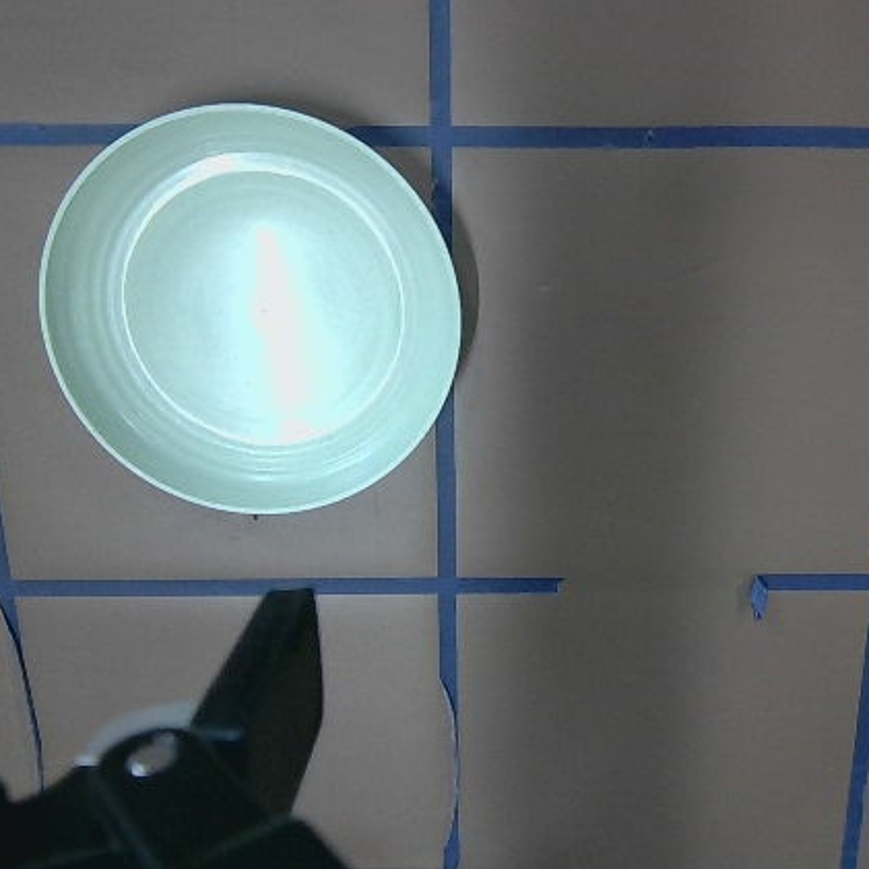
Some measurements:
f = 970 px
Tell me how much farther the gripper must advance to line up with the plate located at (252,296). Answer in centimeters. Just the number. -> 32.0
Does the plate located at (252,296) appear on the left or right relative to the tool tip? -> left
